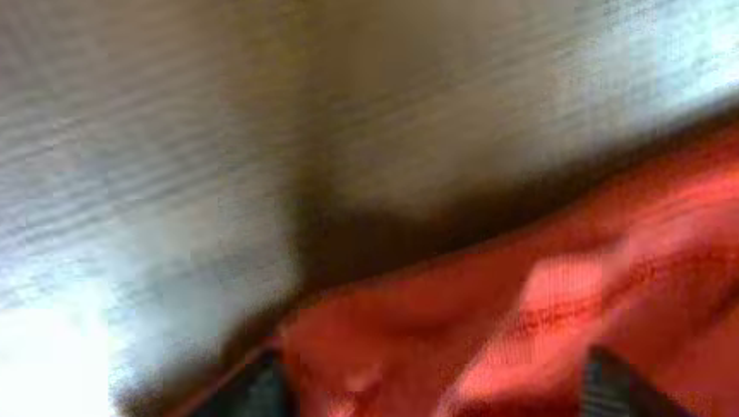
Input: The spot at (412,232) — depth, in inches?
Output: about 4.2 in
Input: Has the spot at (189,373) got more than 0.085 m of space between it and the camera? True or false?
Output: true
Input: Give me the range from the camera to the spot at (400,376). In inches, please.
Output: about 4.2 in
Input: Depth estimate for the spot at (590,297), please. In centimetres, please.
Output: about 11.0 cm
